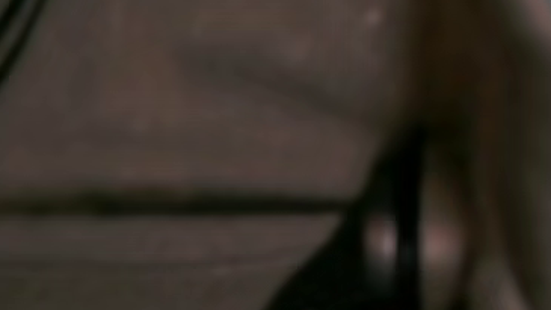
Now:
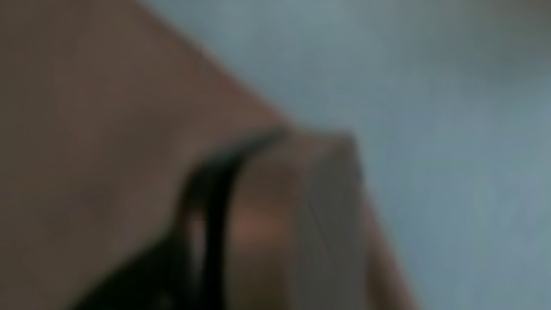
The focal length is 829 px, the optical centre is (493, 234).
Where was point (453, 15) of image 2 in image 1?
out of view
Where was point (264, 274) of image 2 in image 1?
moved
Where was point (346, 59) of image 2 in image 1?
out of view
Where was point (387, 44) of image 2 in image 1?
out of view
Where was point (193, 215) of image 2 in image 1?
on the gripper
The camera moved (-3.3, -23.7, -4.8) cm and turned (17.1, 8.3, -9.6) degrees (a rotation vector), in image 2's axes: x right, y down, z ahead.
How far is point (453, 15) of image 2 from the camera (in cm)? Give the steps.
In image 1: out of view, so can't triangulate
Depth ≈ 22.6 cm
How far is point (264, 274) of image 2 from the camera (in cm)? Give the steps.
In image 1: it moved, so can't triangulate
Depth ≈ 8.0 cm
